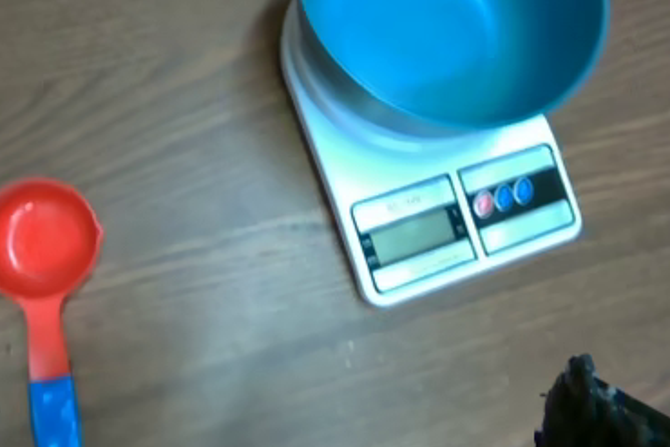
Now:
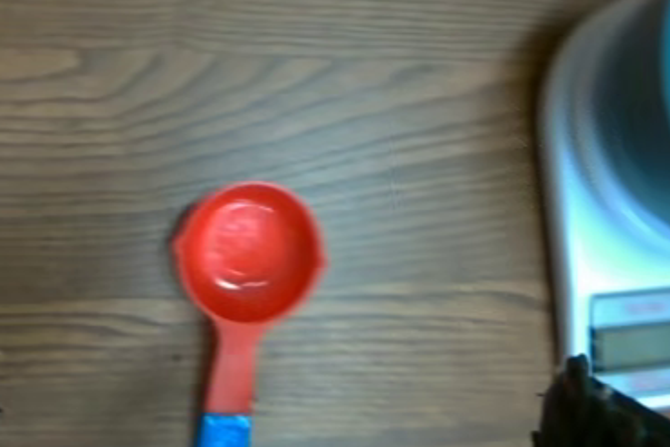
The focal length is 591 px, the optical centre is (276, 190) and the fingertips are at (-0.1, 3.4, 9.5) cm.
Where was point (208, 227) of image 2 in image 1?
out of view
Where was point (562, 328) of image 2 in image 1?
[344, 240]
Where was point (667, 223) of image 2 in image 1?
[393, 130]
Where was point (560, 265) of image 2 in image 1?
[327, 188]
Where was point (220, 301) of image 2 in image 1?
[21, 286]
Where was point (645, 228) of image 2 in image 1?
[382, 138]
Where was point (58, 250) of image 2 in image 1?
out of view
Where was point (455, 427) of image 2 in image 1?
[270, 349]
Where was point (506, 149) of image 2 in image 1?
[263, 107]
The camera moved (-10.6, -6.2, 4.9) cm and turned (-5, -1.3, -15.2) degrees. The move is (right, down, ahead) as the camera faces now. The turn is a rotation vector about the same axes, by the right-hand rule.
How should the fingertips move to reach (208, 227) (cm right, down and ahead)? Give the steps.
Same point in image 1: out of view, so can't triangulate
Depth: about 27.1 cm
Right of the camera = (x - centre x) * depth / focal length = (208 - 276) * 27.1 / 591 = -3.1 cm
Down from the camera = (y - centre y) * depth / focal length = (227 - 190) * 27.1 / 591 = 1.7 cm
Offset = (right, down, depth) - fingertips = (-3.1, 1.7, 27.1) - (-0.1, 3.4, 9.5) = (-3.0, -1.7, 17.6) cm
Would closing now pinch that exact spot? no
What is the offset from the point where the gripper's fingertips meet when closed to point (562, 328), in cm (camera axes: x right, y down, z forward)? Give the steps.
Same point in image 1: (344, 240)
Lens distortion: small
Without the rotation = (344, 240) rotated by (5, 1.3, 15.2) degrees = (348, 207)
Parallax in x = 348 - 562 = -214 px
Pixels from centre = 348 - 276 = 72 px
Depth = (focal length * move right - pixels from centre * move ahead) / parallax = (591 * (-10.6) - 72 * 4.9) / (-214) = (-6264.6 - 352.8) / (-214) = -6617.4 / (-214) = 30.9 cm
Right of the camera: about 15.1 cm
Down from the camera: about 7.3 cm
Offset = (right, down, depth) - fingertips = (15.1, 7.3, 30.9) - (-0.1, 3.4, 9.5) = (15.2, 3.9, 21.4) cm
Would closing now pinch that exact spot? no
